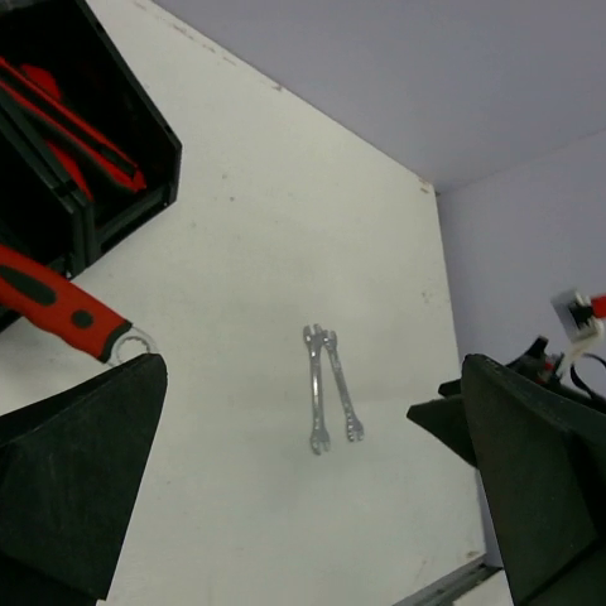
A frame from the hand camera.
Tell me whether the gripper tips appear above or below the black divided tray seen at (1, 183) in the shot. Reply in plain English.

In the shot, the gripper tips are below the black divided tray seen at (1, 183).

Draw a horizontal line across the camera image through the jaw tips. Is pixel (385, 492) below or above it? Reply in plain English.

In the camera image, pixel (385, 492) is below the jaw tips.

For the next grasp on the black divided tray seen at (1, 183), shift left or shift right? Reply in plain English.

For alignment with the black divided tray, the direction of travel is left.

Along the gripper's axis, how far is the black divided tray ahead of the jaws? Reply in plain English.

Moving straight along its axis, the tool tip reaches the level of the black divided tray after 0.204 metres.

